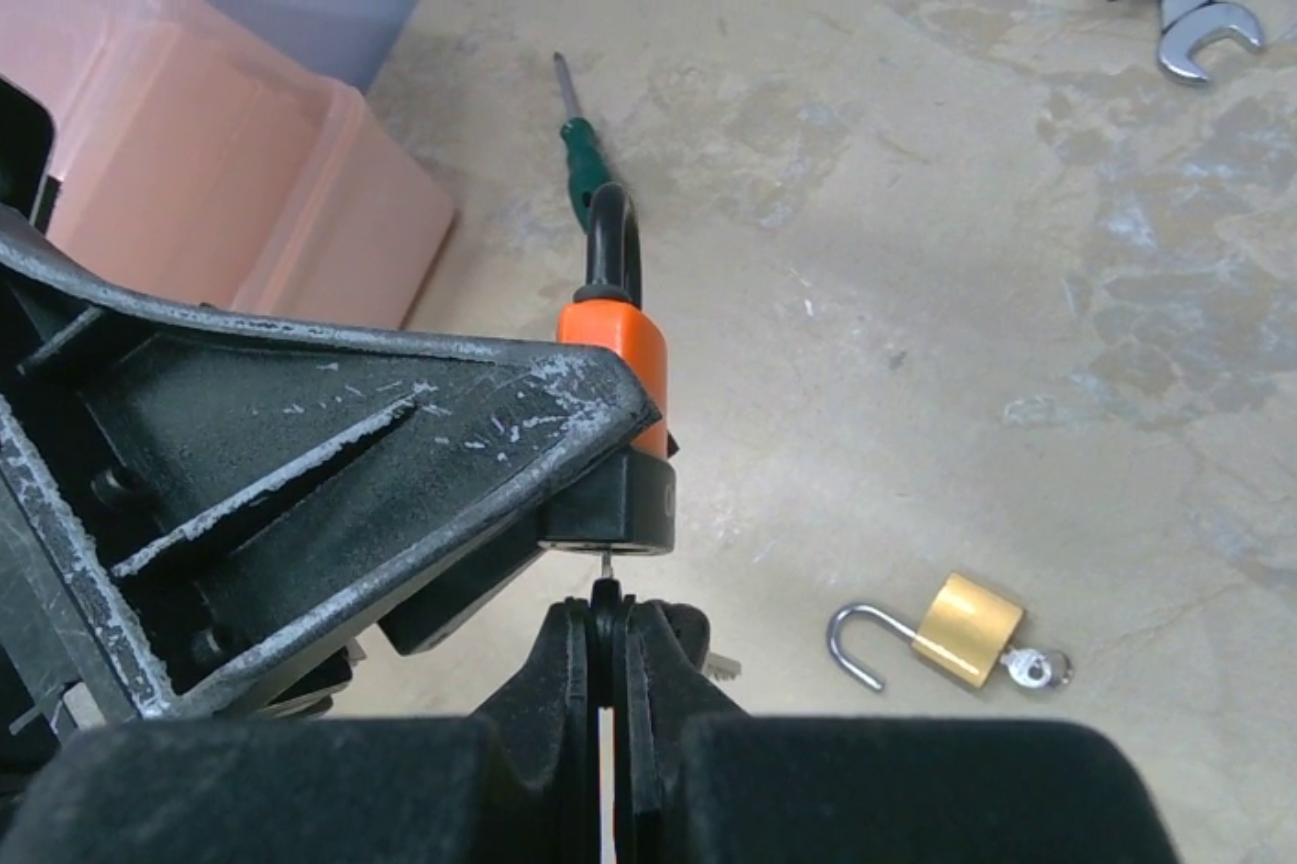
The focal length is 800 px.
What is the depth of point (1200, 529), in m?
0.298
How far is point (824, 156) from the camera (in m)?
0.413
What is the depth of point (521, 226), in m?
0.502
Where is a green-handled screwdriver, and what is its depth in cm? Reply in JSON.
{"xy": [582, 151], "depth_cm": 46.5}
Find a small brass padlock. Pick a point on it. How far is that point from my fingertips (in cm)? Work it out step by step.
Where the fingertips would meet: at (611, 592), depth ~ 14.8 cm
Small brass padlock: at (960, 641), depth ~ 31.6 cm
Forward = object depth - fingertip depth = 31.6 - 14.8 = 16.8 cm
Right of the fingertips ~ 13.7 cm
Down from the fingertips ~ 4.9 cm
Distance = sqrt(forward**2 + right**2 + down**2) = sqrt(16.8**2 + 13.7**2 + 4.9**2) = 22.2 cm
